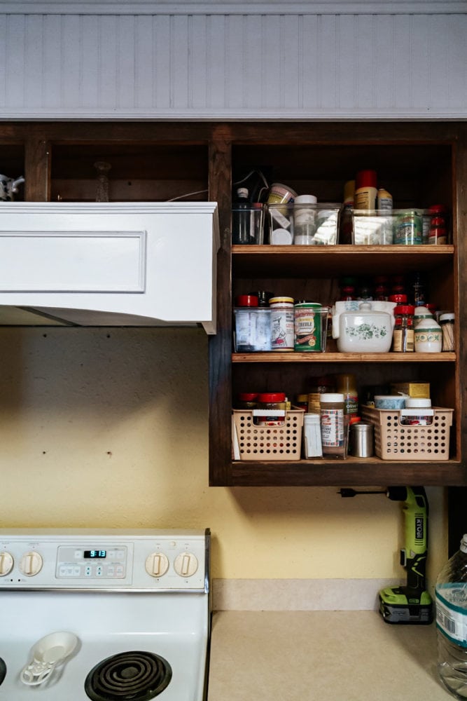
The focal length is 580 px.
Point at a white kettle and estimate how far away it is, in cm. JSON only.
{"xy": [363, 327], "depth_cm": 107.3}
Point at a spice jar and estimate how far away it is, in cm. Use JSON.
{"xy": [333, 425], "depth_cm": 107.3}
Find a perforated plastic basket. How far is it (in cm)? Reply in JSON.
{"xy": [409, 434], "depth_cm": 107.1}
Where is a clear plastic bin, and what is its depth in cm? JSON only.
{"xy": [390, 227], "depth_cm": 110.2}
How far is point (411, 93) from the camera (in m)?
1.042
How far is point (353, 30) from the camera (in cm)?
104.7
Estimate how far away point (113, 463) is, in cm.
128.6
